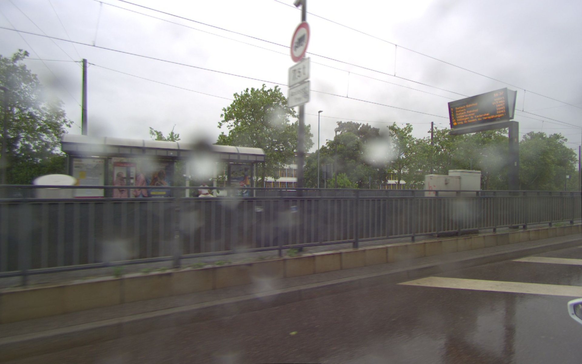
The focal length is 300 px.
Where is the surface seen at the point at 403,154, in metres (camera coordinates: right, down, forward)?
(15.22, -3.95, 41.17)

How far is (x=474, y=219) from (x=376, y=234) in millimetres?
2950

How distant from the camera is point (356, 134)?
53963 mm

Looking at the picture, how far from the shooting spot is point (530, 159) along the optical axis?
201ft

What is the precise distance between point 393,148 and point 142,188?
40433mm

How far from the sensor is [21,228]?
2.94 metres

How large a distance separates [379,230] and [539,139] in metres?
71.3

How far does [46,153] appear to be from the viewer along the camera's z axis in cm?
2398

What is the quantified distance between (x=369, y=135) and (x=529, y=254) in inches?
1771

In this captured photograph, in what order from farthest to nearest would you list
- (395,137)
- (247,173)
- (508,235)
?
(395,137)
(247,173)
(508,235)

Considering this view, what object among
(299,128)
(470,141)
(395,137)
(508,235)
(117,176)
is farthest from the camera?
(470,141)

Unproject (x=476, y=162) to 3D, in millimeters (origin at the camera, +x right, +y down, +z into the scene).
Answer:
(31443, -3610, 51035)

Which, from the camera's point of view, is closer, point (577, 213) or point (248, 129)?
point (577, 213)

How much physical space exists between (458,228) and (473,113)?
3.93m

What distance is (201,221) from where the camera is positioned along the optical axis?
380 centimetres

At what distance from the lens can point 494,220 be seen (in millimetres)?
7200

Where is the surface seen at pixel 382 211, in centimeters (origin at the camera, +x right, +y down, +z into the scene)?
(160, 46, 532)

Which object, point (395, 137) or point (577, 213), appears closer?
point (577, 213)

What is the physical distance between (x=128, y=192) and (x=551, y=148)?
79.6 metres

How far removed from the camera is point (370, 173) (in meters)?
43.1

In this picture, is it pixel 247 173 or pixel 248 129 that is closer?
pixel 247 173

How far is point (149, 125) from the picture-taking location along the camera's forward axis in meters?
27.9

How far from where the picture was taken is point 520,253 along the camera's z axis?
6.58m
